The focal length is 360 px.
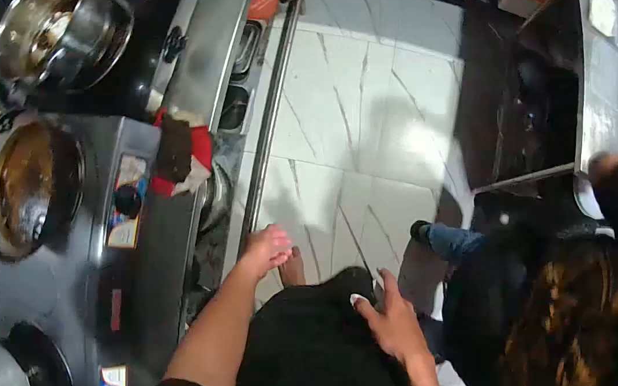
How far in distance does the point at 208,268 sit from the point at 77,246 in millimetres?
766

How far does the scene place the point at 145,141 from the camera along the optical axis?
0.606 meters

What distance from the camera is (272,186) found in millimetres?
1449

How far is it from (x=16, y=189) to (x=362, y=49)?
1392mm

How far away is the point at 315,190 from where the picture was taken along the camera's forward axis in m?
1.456

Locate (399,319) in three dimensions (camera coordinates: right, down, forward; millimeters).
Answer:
(134, 185, 489)

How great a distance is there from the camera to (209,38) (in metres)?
0.675

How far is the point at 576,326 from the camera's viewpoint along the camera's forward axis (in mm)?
317

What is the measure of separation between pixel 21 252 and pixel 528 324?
0.900 metres

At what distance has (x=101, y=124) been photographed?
562 millimetres

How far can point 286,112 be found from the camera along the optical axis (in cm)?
148.5

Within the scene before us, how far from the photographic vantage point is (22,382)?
474 millimetres

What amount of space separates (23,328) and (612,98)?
1465mm

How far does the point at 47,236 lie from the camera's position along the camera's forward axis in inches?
21.39

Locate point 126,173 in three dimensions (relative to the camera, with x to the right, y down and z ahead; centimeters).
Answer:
(-32.7, -4.1, 58.1)

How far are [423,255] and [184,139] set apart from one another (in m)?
1.044

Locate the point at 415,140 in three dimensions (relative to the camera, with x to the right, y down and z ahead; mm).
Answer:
(446, -227, 1441)

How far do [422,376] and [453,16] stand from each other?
159.0cm
